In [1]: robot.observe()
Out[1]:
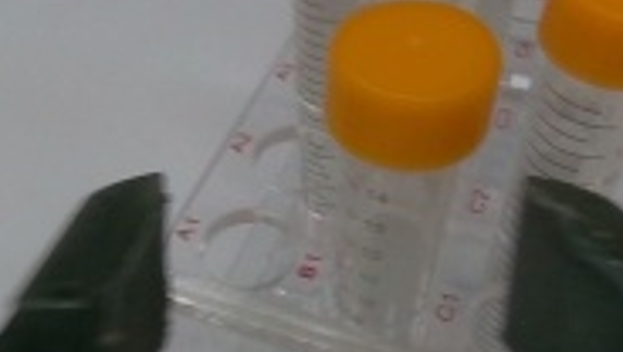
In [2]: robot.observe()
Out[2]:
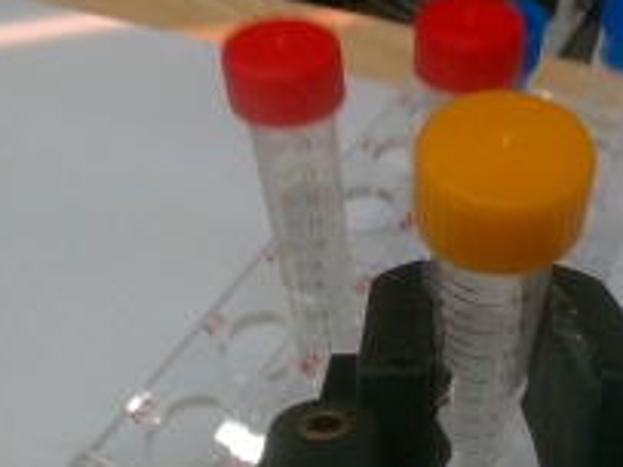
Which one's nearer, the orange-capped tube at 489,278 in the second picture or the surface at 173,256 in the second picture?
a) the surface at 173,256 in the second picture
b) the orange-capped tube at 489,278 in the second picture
b
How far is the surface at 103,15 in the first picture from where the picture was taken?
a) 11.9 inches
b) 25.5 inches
a
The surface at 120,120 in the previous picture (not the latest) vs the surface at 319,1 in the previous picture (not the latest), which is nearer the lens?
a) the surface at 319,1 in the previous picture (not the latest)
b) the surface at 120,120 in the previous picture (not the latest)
a
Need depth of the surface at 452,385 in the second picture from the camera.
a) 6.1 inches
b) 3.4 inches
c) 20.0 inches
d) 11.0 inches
b
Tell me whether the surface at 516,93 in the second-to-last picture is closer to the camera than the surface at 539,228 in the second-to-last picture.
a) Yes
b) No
b
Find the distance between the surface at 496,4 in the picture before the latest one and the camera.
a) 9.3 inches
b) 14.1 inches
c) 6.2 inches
c
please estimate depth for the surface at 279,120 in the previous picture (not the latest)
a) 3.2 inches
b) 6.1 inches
b
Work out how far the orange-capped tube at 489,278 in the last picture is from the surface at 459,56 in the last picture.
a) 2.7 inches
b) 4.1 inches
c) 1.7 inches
a
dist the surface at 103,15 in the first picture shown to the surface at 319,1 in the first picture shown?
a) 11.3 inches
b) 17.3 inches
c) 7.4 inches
c
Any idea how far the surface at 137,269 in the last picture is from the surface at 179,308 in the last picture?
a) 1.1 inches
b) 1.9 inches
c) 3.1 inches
a
